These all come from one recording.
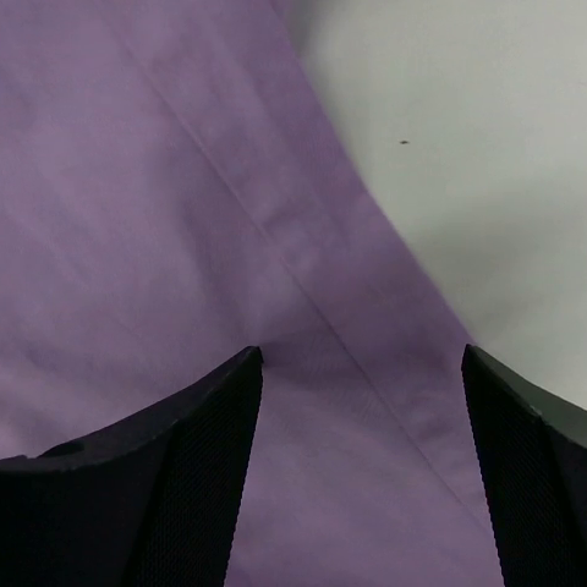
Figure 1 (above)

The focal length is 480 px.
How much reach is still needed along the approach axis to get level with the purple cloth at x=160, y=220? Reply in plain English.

2.8 centimeters forward.

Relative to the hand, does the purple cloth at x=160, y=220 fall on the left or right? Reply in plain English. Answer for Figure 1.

Pretty sure it's left.

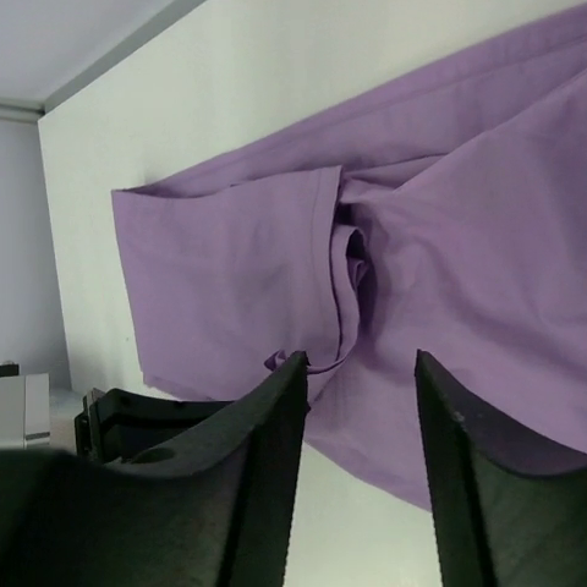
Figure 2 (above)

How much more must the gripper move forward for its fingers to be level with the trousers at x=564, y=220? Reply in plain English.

Around 10.3 centimeters to go.

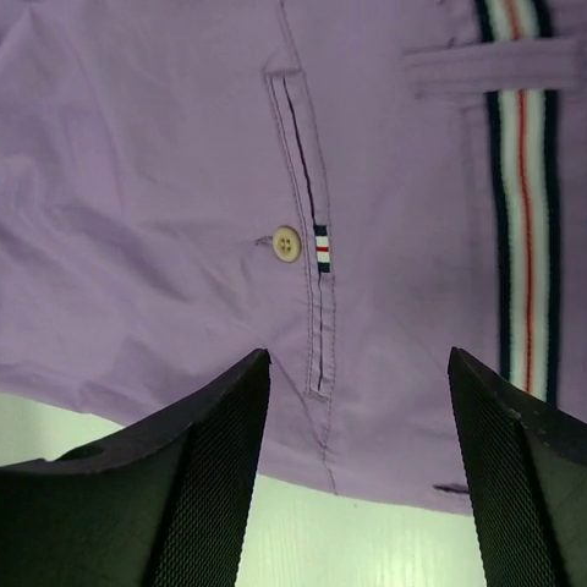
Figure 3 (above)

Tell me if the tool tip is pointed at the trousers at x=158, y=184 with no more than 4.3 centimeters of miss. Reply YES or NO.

NO

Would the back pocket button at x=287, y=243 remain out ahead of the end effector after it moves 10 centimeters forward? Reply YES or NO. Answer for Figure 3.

NO

